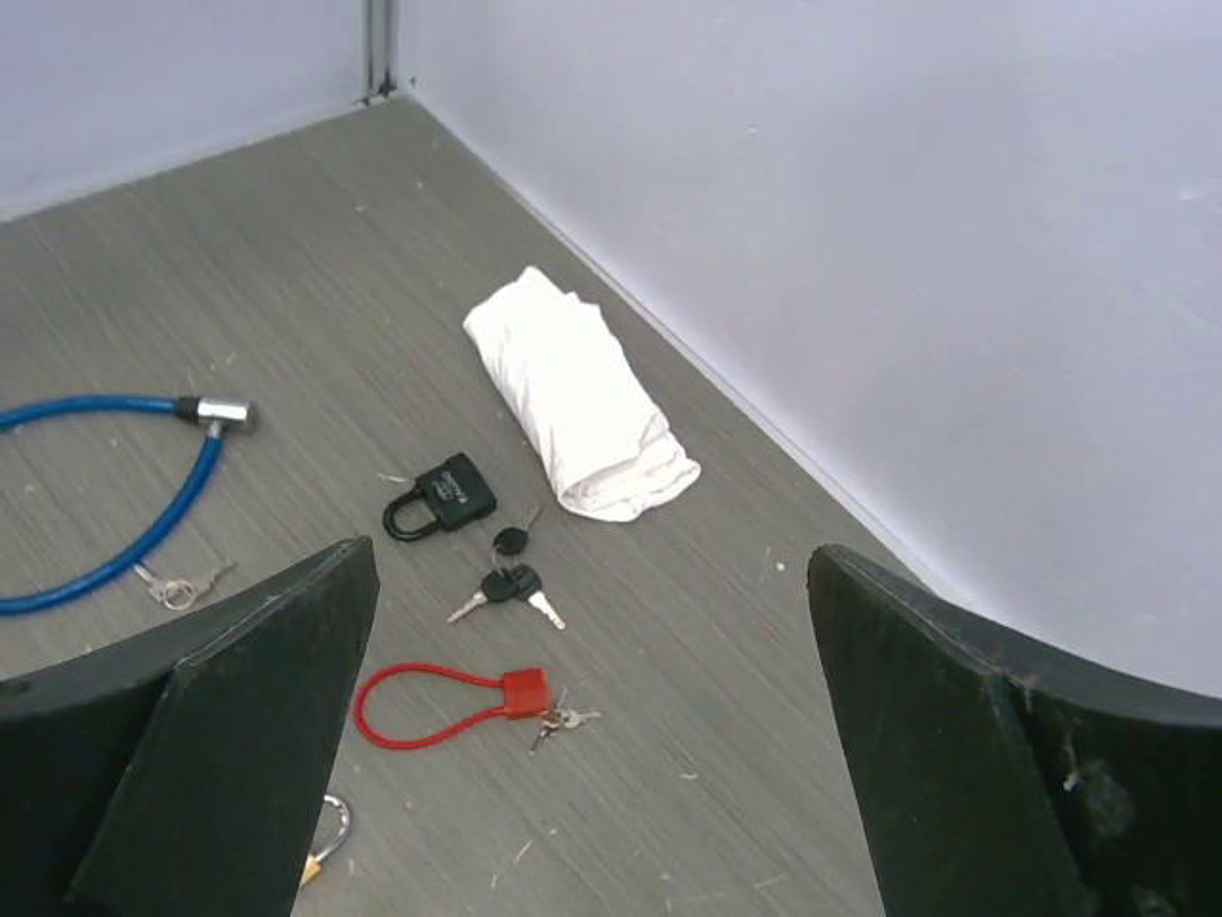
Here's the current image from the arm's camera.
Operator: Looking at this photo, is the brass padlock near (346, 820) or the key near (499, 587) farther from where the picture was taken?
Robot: the key
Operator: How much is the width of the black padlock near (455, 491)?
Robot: about 5.0 cm
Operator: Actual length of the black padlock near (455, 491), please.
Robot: about 9.0 cm
